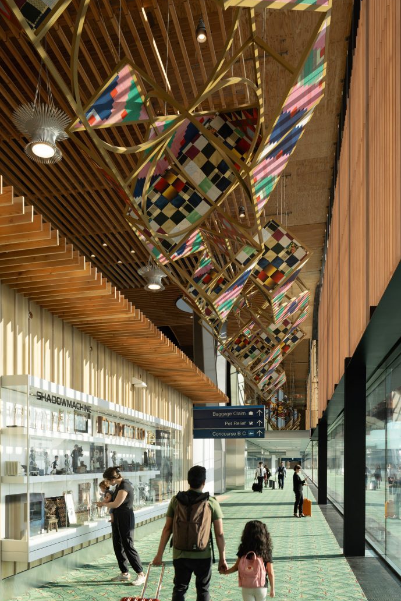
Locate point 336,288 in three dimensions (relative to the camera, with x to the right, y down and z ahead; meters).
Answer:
(2.94, -0.26, 13.89)

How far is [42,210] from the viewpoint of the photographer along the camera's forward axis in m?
11.0

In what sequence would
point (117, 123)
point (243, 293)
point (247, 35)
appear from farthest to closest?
point (243, 293) → point (247, 35) → point (117, 123)

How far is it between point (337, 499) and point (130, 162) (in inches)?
548

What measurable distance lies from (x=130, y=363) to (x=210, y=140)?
29.1ft

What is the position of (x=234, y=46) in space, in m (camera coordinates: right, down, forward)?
(0.39, -2.94, 7.42)

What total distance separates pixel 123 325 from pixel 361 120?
14.6ft

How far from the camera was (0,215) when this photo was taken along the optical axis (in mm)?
5738

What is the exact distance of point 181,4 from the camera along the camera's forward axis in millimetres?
6320

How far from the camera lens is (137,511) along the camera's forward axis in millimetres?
11593

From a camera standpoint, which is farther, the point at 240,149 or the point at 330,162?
the point at 330,162

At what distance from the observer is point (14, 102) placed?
7609 mm

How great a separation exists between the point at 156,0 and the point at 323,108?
602 centimetres

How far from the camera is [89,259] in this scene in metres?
13.4

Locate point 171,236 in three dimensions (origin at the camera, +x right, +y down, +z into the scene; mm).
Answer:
(-272, -605, 6045)

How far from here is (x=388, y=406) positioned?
9274mm

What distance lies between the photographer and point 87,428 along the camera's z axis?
9450 mm

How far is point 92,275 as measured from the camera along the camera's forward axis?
24.1 ft

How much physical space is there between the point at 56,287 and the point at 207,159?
8.99 feet

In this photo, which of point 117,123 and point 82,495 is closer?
point 117,123

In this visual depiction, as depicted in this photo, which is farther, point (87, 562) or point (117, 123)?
point (87, 562)

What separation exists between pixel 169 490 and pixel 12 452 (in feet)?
28.5

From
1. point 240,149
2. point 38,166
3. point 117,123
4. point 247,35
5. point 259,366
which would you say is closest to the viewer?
point 117,123
